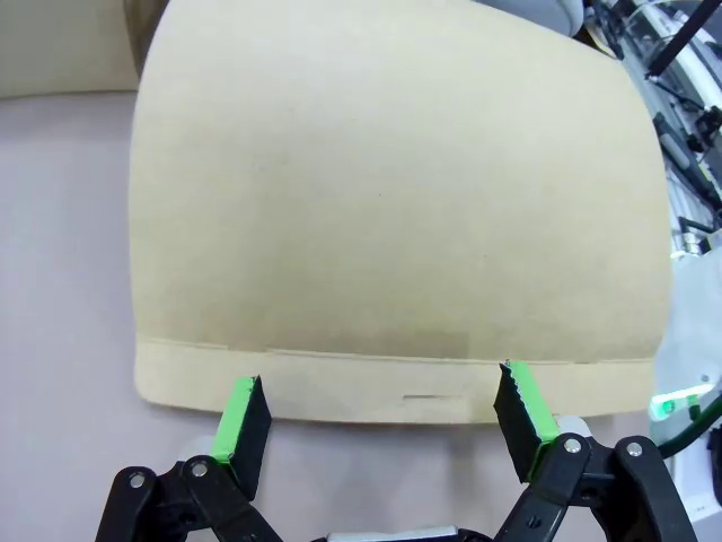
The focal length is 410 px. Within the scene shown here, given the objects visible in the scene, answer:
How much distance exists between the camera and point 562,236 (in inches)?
6.19

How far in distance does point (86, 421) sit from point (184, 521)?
0.093 metres

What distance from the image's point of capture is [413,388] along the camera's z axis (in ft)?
0.520

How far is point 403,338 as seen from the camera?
0.160 metres

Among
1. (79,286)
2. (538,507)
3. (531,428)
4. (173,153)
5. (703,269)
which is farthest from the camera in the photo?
(703,269)

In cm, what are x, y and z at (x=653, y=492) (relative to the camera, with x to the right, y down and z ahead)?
(6.6, 4.8, 6.5)

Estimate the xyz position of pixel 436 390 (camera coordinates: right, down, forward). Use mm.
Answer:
(30, 46, 159)

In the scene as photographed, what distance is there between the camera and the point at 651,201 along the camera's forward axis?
16.5 centimetres

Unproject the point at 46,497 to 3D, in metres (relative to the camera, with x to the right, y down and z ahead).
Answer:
(-0.140, 0.098, 0.123)

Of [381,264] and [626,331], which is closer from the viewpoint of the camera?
[381,264]

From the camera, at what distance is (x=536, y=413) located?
0.104m

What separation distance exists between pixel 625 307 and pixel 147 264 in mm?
212

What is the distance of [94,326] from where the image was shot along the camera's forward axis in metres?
0.157

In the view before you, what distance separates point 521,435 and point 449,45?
151 millimetres

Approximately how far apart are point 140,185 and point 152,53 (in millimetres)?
56

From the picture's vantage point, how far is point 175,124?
13.5cm

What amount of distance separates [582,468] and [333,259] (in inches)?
4.22

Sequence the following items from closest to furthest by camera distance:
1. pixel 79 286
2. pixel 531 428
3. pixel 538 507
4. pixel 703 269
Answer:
pixel 538 507 < pixel 531 428 < pixel 79 286 < pixel 703 269

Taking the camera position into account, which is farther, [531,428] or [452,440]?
[452,440]

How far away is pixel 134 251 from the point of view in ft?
0.460

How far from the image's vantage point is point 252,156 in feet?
0.460

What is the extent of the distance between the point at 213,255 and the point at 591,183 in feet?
0.526

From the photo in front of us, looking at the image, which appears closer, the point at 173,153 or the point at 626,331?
the point at 173,153
